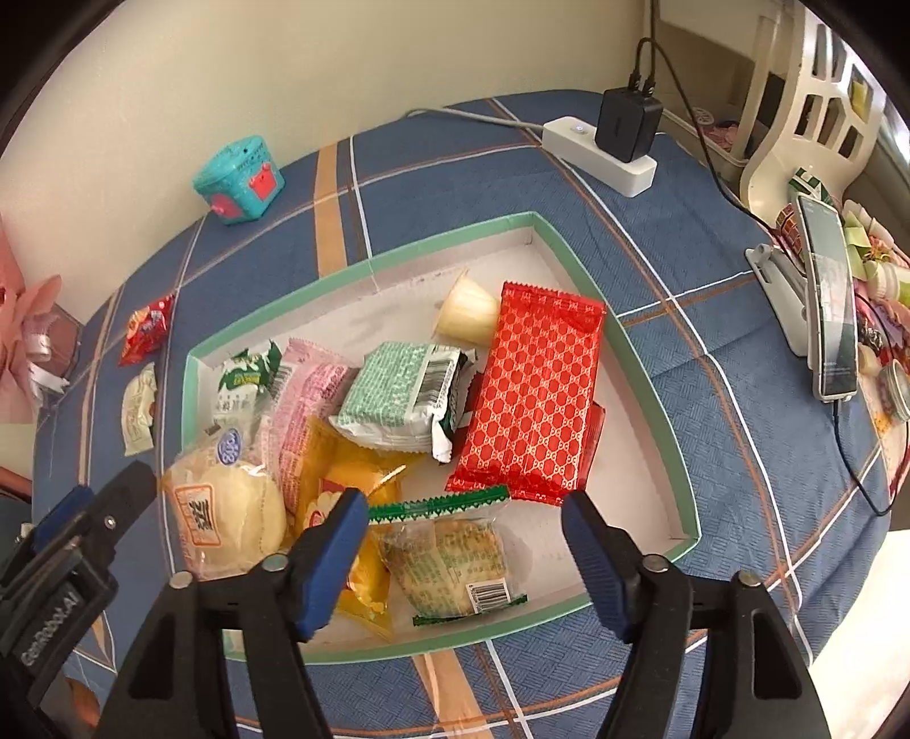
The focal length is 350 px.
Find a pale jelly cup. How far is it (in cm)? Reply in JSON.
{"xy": [464, 310], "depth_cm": 18.7}
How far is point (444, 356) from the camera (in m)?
0.179
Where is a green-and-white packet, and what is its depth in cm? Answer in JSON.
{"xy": [398, 395], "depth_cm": 16.3}
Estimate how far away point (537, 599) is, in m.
0.161
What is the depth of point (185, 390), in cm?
20.6
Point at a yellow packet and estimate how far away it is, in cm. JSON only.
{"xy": [336, 472], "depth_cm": 15.3}
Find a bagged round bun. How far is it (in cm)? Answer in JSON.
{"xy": [228, 512], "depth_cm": 12.5}
